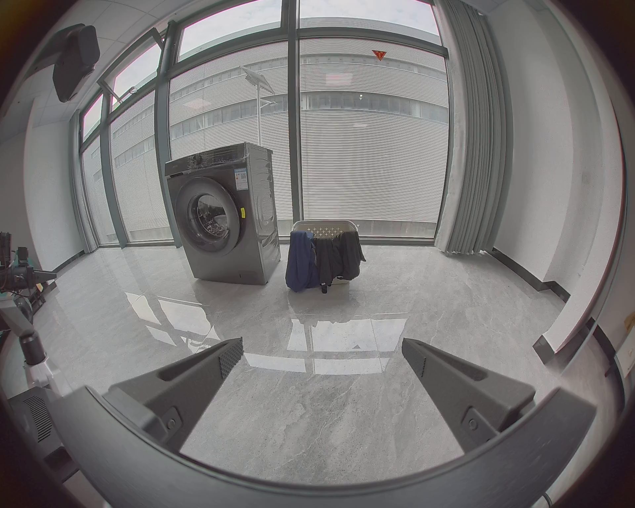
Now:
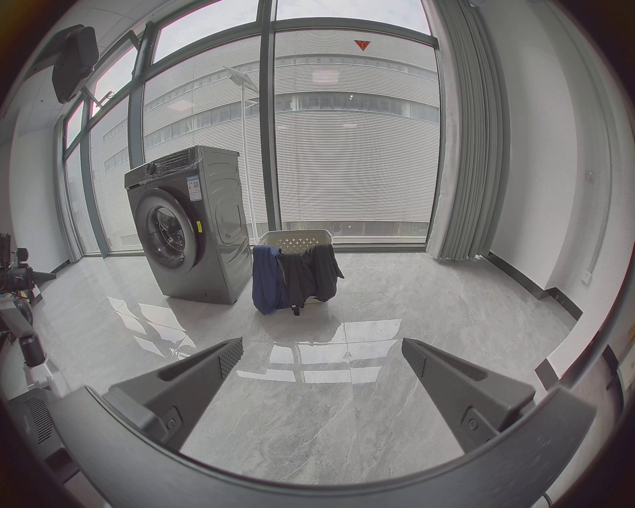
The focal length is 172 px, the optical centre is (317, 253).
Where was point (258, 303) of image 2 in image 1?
[290, 282]
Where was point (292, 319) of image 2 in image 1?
[320, 297]
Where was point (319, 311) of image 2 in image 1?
[344, 290]
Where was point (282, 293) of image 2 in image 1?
[313, 272]
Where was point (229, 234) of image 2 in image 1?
[265, 221]
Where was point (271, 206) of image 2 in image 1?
[296, 200]
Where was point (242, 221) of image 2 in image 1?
[273, 211]
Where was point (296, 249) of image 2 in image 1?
[325, 235]
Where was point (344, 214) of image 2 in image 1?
[361, 209]
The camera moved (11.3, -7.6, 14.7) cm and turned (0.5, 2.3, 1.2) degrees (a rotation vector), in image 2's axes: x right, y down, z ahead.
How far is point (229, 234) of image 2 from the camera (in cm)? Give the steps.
In image 1: (265, 221)
Lens distortion: too large to triangulate
Depth ≈ 87.5 cm
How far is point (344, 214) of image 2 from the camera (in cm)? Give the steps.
In image 1: (361, 209)
Lens distortion: small
With the camera's turn undone = (361, 209) rotated by (-0.5, -2.3, -1.2) degrees = (353, 210)
Disparity in x = 353 - 344 = 9 px, too small to triangulate
Depth ≈ 147.5 cm
